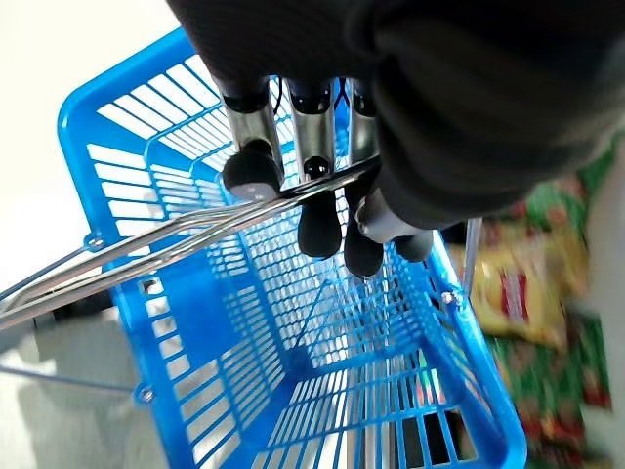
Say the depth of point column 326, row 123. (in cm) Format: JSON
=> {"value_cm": 11.4}
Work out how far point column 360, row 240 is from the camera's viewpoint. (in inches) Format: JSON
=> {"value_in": 5.0}
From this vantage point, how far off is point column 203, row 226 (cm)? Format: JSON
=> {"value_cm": 14.9}
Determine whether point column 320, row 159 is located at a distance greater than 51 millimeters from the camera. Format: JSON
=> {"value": true}
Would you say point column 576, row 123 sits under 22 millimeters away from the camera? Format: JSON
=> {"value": false}
